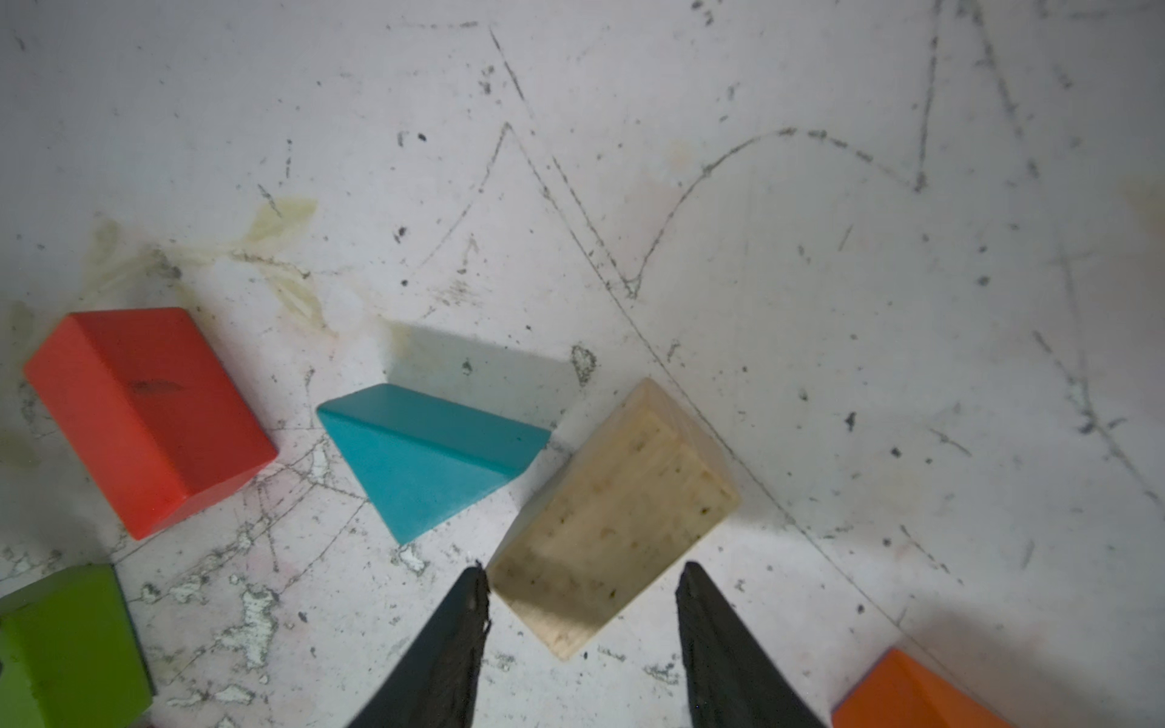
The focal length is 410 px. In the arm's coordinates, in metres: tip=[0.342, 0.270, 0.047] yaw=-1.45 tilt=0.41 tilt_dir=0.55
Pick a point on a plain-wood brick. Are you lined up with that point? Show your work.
Plain-wood brick: pixel (614, 514)
Spot straight below the gripper: (581, 584)
Gap right in the image: about 0.008 m
Gap up in the image: about 0.018 m
Image right, in the arm's axes = (cos(yaw), sin(yaw)) = (cos(-1.45), sin(-1.45)) = (0.121, -0.993)
Image up, in the arm's axes = (-sin(yaw), cos(yaw)) = (0.993, 0.121)
Move = gap right * image right + gap up * image up = 0.008 * (0.121, -0.993) + 0.018 * (0.993, 0.121) = (0.019, -0.006) m
Target = tip + move = (0.342, 0.270) + (0.019, -0.006) = (0.361, 0.264) m
Length of the move = sqrt(0.019^2 + (-0.006)^2) = 0.01992 m
Lined up (within 0.02 m)? 0.01992 < 0.02, so yes
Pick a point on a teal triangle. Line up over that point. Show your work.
Teal triangle: pixel (429, 460)
Spot straight below the gripper: (581, 584)
Gap right in the image: about -0.037 m
Gap up in the image: about 0.027 m
Image right, in the arm's axes = (cos(yaw), sin(yaw)) = (cos(-1.45), sin(-1.45)) = (0.121, -0.993)
Image up, in the arm's axes = (-sin(yaw), cos(yaw)) = (0.993, 0.121)
Move = gap right * image right + gap up * image up = -0.037 * (0.121, -0.993) + 0.027 * (0.993, 0.121) = (0.022, 0.040) m
Target = tip + move = (0.342, 0.270) + (0.022, 0.040) = (0.364, 0.310) m
Length of the move = sqrt(0.022^2 + 0.040^2) = 0.046 m
Lined up before moving (within 0.02 m)? 0.046 >= 0.02, so no
